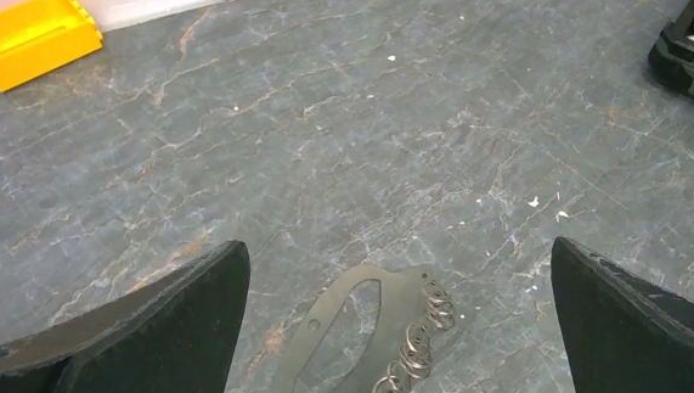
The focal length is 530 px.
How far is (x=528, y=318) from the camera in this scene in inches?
14.64

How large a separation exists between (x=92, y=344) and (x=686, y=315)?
0.320ft

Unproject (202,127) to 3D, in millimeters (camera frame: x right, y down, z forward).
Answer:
(-126, -62, 480)

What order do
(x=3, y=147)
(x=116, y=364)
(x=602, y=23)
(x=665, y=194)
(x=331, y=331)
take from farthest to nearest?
(x=602, y=23) > (x=3, y=147) > (x=665, y=194) > (x=331, y=331) > (x=116, y=364)

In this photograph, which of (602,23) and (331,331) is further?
(602,23)

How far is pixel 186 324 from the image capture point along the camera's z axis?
0.365 feet

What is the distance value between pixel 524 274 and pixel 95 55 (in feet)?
1.469

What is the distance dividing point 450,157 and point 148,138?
262mm

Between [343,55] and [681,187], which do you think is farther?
[343,55]

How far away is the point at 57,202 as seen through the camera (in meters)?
0.444

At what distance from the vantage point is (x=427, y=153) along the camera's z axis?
0.452 m

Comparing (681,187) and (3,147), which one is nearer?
(681,187)

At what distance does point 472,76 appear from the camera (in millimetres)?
498

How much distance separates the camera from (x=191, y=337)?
0.114 meters

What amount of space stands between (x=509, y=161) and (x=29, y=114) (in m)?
0.426

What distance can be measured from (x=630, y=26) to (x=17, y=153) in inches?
23.62

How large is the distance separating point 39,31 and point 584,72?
21.00 inches

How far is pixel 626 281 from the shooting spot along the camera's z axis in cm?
10.4

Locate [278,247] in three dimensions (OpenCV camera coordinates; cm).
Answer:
(-5.1, 3.9, 41.3)

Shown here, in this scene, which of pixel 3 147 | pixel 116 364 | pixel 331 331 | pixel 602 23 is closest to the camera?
pixel 116 364

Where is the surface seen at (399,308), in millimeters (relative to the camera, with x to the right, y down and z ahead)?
(39, 81, 381)

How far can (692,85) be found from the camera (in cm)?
44.8

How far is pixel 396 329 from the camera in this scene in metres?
0.374
